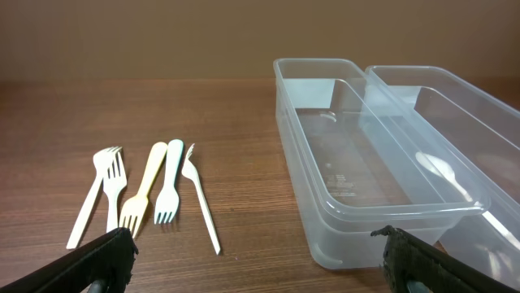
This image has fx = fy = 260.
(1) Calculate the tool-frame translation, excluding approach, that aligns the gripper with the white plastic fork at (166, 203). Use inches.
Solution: Left 4.2 inches; down 4.6 inches
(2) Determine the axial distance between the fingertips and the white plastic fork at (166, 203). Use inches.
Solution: 6.7 inches
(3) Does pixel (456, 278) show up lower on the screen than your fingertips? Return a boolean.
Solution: True
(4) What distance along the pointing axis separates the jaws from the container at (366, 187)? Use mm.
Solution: 212 millimeters
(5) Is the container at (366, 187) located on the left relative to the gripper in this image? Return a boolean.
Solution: False
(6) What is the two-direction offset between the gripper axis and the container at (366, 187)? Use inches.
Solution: Right 5.4 inches; down 4.9 inches
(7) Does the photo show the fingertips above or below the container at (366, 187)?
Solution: Below
